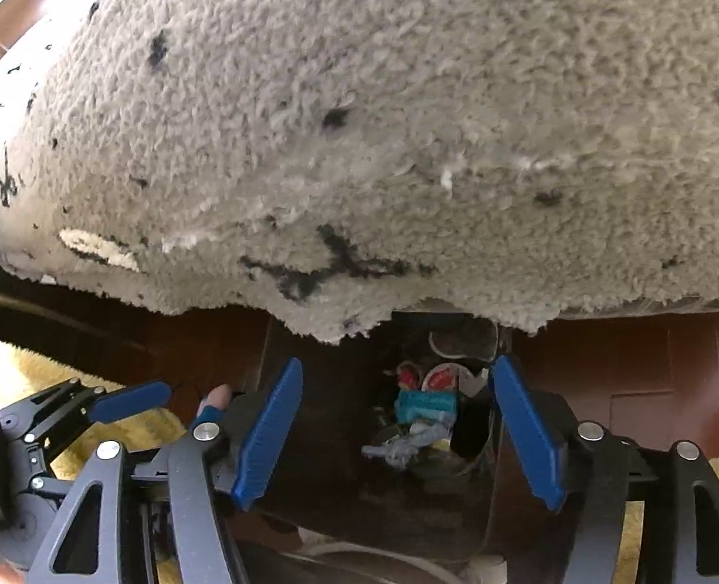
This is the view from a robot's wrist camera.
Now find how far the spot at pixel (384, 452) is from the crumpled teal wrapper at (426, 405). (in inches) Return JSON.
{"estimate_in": 3.2}
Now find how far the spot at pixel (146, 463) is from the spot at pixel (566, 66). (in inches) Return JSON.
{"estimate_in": 5.4}
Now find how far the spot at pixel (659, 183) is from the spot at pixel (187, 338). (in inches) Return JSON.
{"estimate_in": 30.0}
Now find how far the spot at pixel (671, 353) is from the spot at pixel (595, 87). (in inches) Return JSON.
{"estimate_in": 19.7}
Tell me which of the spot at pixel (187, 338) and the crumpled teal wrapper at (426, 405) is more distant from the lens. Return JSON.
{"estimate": "spot at pixel (187, 338)"}
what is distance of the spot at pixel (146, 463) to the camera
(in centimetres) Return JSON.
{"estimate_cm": 7.4}
